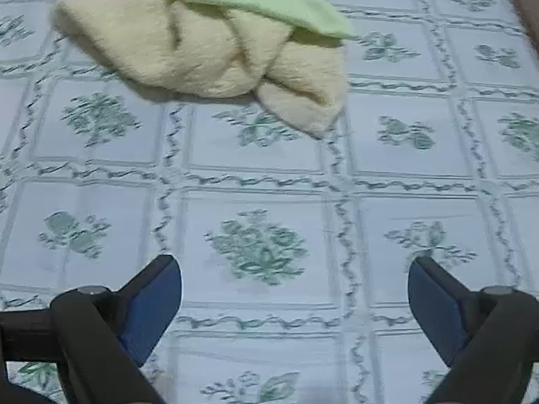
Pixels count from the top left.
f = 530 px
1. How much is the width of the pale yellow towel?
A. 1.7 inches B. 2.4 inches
B
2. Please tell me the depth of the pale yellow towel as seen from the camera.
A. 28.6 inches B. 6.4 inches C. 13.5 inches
C
